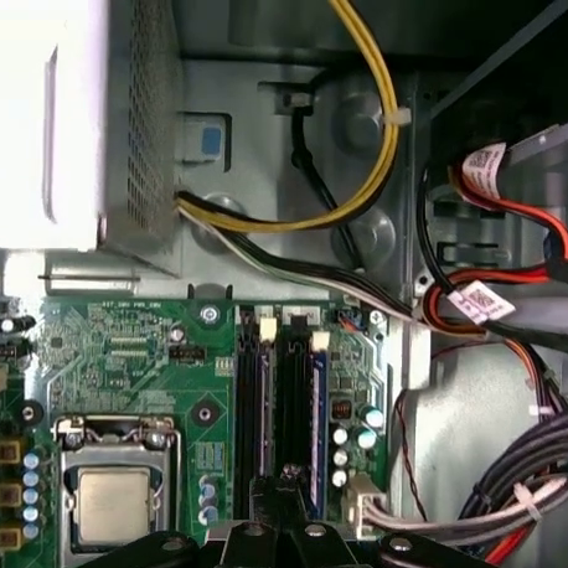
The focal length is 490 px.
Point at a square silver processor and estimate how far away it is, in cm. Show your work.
Location: (113, 495)
Endpoints: (112, 466), (112, 543)
Size in pixels = 543 - 466 = 77 px
True size ≈ 3.3 cm
Depth = focal length * true size / size in pixels = 490 * 3.3 / 77 = 21.0 cm
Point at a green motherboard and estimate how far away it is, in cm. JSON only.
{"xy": [27, 434], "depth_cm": 20.9}
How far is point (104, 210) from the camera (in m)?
0.071
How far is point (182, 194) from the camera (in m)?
0.197
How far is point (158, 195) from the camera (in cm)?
13.6
